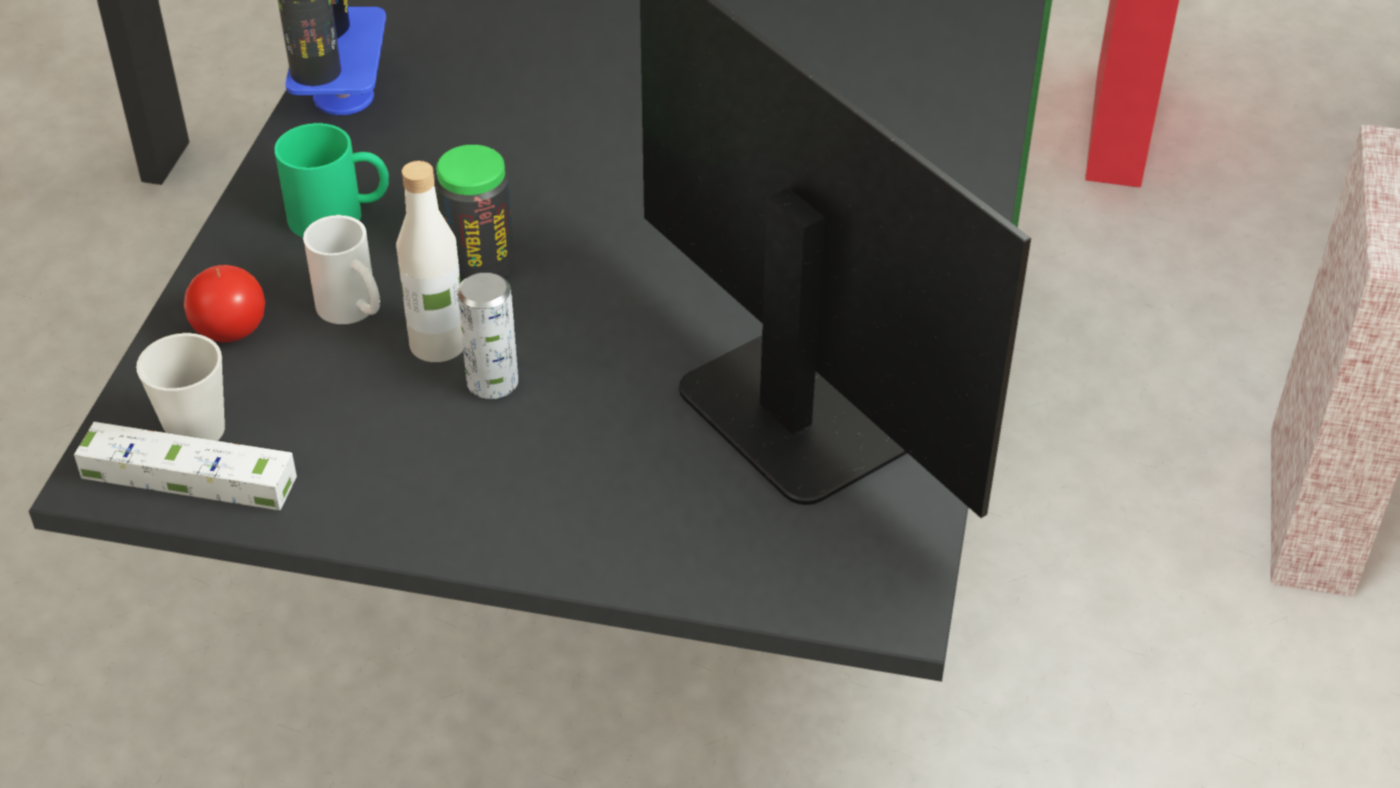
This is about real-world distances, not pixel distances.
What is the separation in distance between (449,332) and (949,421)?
564 mm

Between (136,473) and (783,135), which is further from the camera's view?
(136,473)

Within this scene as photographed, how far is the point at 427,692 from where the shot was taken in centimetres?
272.7

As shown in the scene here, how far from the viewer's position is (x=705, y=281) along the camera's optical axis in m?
2.18

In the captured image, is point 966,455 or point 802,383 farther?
point 802,383

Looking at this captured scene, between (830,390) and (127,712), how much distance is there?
1.21m

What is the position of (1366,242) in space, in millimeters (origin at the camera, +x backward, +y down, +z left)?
(-2510, -193, -847)

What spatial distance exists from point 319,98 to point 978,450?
1.04 metres

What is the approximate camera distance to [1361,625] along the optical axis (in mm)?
2821

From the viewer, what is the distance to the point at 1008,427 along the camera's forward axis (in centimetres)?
310.1

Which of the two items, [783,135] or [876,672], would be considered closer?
[783,135]

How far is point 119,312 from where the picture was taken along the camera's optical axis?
328.2 cm

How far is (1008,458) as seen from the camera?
3053 millimetres

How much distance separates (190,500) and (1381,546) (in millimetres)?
1810

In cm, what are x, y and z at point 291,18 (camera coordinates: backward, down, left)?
(-224.3, -42.6, 46.4)

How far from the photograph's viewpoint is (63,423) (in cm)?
309.6

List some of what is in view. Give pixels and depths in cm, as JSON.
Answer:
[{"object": "jar", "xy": [477, 209], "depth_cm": 208.7}, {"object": "mug", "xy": [322, 175], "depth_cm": 216.2}]

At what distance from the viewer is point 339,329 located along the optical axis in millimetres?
2117
